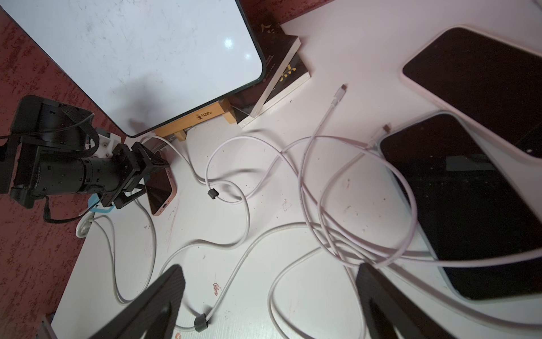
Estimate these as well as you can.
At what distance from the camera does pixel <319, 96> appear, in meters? 0.29
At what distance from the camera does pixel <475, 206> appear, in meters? 0.17
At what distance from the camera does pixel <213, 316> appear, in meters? 0.27
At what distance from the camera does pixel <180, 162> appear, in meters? 0.43
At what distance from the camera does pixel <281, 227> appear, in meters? 0.26
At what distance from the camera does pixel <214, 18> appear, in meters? 0.26
